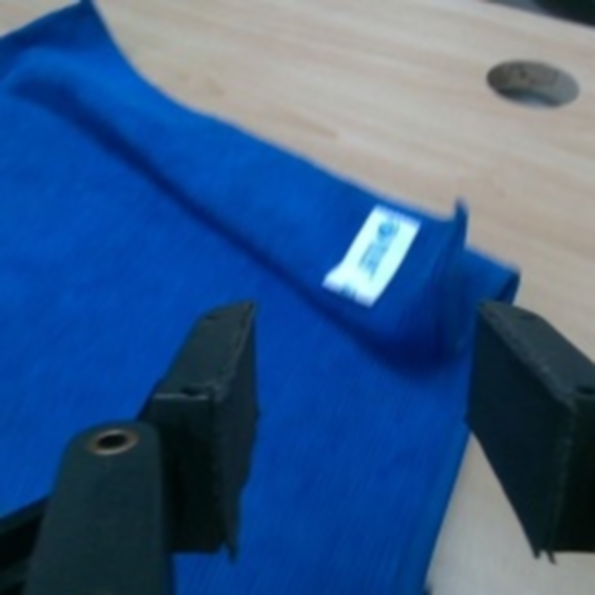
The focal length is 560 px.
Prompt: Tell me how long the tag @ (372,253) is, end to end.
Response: 3.5 cm

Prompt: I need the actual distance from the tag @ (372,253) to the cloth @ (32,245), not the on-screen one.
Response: 13.5 cm

